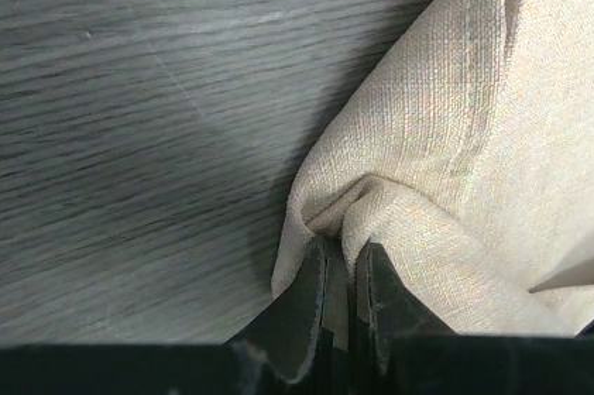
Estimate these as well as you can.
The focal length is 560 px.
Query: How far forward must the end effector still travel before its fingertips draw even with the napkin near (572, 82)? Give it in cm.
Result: 7.1
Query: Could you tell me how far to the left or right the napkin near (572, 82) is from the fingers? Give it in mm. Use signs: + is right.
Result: +79
